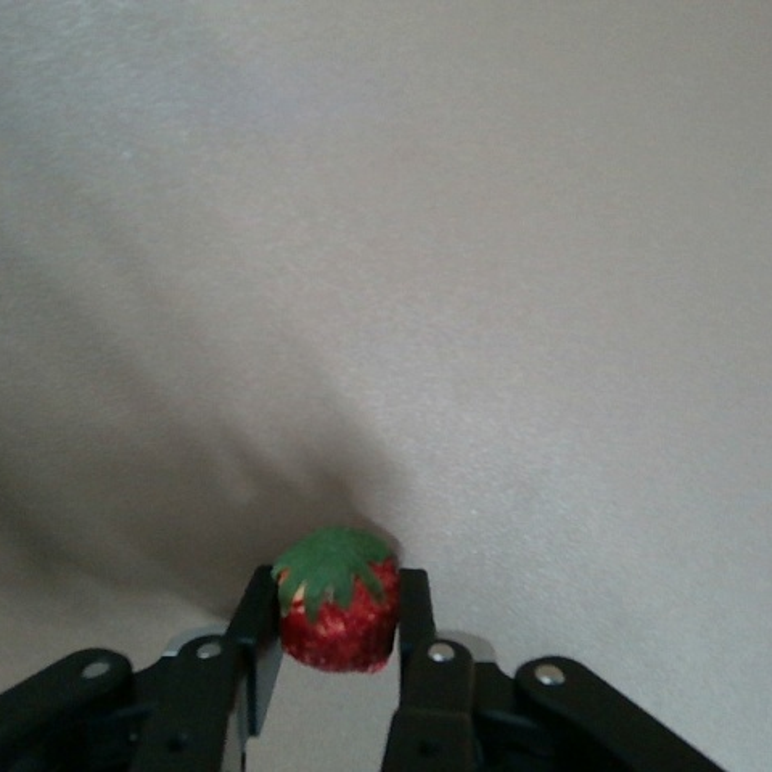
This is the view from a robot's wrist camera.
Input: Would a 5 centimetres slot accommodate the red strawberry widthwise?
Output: yes
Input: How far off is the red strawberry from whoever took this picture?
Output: 13.7 centimetres
